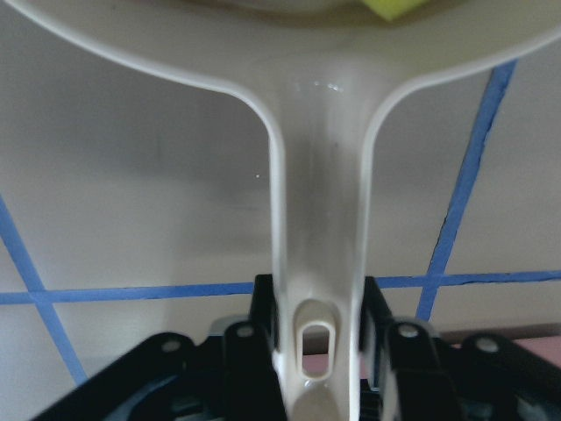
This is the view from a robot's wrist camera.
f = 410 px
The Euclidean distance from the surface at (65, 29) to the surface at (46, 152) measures 0.082 meters.
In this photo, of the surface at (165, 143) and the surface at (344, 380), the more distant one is the surface at (165, 143).
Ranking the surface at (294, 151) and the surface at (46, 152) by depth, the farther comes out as the surface at (46, 152).
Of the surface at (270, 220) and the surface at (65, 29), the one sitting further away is the surface at (270, 220).
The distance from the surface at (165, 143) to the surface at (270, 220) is 0.064 meters.
